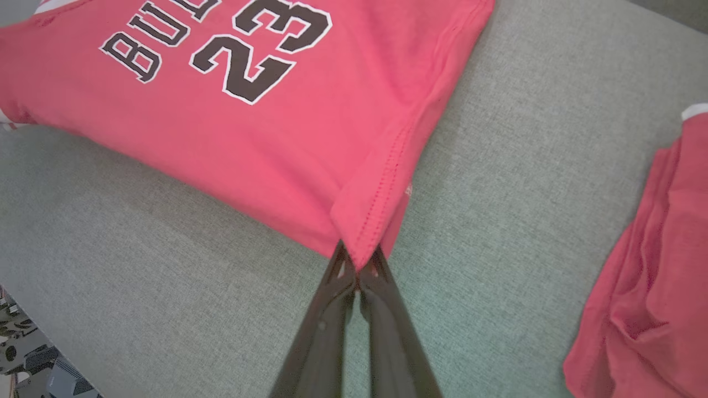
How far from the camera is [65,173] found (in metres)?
0.209

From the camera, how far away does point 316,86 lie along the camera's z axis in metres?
0.179

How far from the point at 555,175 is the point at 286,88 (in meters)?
0.179

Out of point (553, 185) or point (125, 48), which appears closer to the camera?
point (553, 185)

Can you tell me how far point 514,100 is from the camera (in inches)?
6.99

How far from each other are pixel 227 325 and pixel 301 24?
0.214 metres

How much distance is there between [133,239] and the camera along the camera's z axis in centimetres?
18.9

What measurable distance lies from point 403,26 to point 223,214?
17.7 centimetres

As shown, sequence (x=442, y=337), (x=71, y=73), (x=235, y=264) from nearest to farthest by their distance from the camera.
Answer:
(x=442, y=337) < (x=235, y=264) < (x=71, y=73)

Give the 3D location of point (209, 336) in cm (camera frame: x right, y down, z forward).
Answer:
(-9.2, 7.3, 17.1)

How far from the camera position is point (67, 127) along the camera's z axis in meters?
0.190

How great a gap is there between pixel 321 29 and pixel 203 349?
23.1 centimetres

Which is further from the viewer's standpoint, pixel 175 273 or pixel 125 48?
pixel 125 48

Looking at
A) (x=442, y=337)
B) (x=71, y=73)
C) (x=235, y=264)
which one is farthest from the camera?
(x=71, y=73)

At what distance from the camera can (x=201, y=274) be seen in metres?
0.177

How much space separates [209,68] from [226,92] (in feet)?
0.090

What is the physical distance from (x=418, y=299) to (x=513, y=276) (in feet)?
0.183

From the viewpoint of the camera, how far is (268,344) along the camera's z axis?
6.47 inches

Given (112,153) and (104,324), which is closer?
(104,324)

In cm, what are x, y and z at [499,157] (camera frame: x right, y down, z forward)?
(9.1, -4.0, 16.9)

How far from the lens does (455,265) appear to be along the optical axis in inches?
6.26

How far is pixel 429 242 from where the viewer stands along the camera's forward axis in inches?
6.40

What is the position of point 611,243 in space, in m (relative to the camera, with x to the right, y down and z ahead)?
(0.149, 0.013, 0.153)
